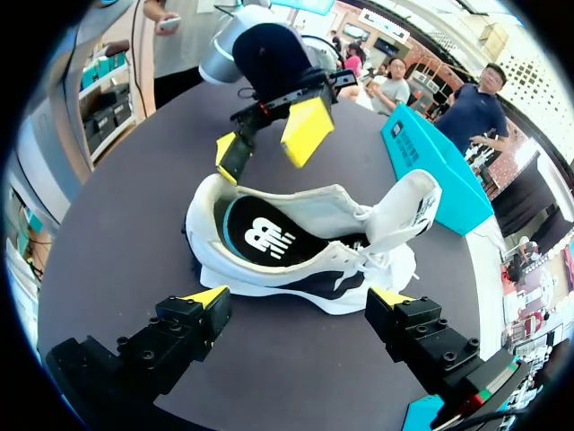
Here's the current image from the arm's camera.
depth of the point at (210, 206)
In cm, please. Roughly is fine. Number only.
12
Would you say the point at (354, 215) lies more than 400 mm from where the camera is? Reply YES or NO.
NO
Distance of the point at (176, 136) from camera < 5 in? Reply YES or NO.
NO
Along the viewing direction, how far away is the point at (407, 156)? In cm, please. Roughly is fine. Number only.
40
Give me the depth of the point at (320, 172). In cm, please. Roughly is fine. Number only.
34
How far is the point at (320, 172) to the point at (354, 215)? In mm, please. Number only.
192
